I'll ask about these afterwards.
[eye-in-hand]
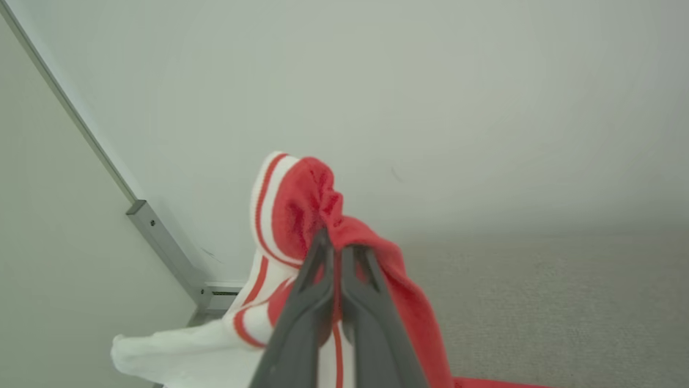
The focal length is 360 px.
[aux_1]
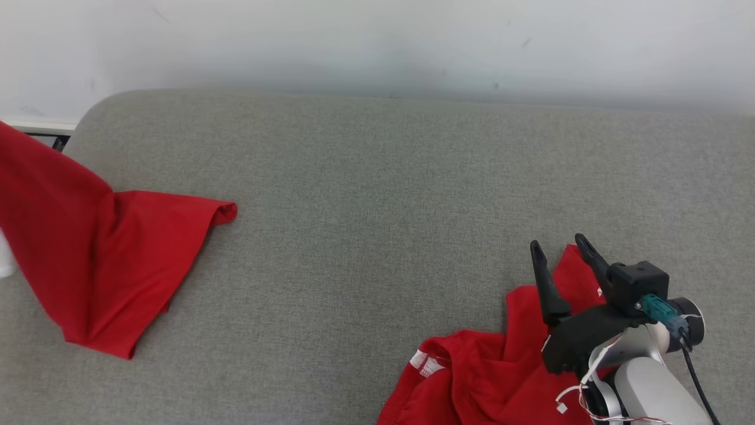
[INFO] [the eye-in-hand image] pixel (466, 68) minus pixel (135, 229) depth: -16.0 centimeters
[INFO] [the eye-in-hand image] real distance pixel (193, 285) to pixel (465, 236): 55.2 centimeters
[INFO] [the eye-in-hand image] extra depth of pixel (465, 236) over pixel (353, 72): 13.3 centimeters
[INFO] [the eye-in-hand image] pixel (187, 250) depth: 74.4 centimeters
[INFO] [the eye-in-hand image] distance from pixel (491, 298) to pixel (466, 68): 28.1 centimeters
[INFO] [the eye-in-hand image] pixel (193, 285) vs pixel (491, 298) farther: Pixel (193, 285)
